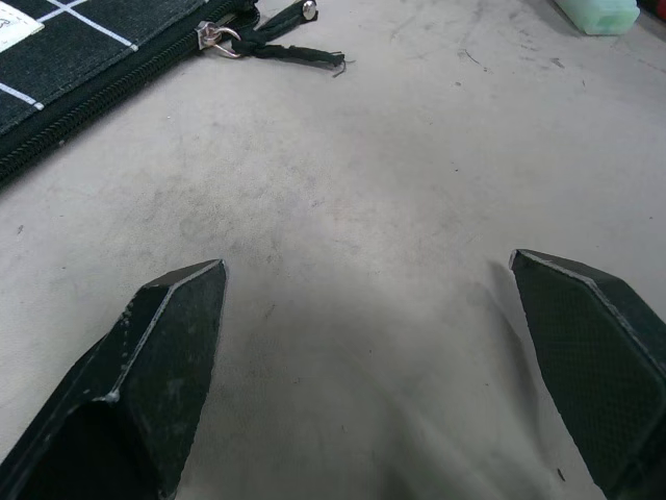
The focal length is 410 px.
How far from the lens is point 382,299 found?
101mm

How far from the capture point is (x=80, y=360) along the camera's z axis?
0.218 feet

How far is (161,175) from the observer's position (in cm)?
12.1

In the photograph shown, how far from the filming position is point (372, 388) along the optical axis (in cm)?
9.1

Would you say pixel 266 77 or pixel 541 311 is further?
pixel 266 77

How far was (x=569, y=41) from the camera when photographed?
0.180 m

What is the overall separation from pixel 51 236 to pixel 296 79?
0.311 feet

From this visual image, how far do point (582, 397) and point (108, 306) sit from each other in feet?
0.336

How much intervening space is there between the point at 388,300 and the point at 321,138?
62 millimetres

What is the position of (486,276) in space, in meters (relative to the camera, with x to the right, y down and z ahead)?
(0.040, 0.006, 0.108)

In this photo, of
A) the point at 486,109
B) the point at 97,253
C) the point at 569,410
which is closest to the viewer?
the point at 569,410

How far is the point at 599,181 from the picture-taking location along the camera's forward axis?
13.0cm

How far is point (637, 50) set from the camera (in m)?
0.178

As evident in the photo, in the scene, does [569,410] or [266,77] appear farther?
[266,77]

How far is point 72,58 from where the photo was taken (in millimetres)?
123

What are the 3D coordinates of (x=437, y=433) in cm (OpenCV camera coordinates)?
(2.2, 3.8, 8.6)

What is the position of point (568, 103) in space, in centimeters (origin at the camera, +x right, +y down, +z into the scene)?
(8.8, -5.6, 15.3)

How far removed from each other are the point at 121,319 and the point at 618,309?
0.268ft

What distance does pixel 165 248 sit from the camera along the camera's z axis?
0.107 metres

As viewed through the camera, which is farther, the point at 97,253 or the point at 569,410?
the point at 97,253

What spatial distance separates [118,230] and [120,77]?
0.182ft

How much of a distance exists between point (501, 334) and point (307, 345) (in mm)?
47

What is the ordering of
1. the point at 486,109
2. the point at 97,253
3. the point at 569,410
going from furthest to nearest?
the point at 486,109 > the point at 97,253 > the point at 569,410
